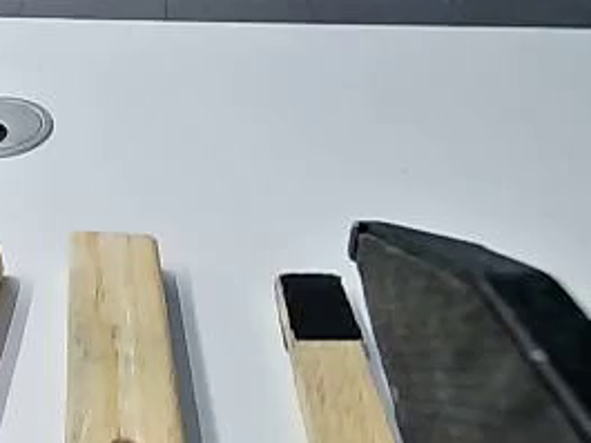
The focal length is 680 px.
lens-to-point (427, 148) distance: 39 cm
point-to-point distance point (217, 219)–point (161, 143): 7 cm
nearer of point (522, 390) and point (161, 143): point (522, 390)
nearer item, point (146, 303) vs point (279, 221): point (146, 303)
camera-to-point (496, 352) distance: 7 cm
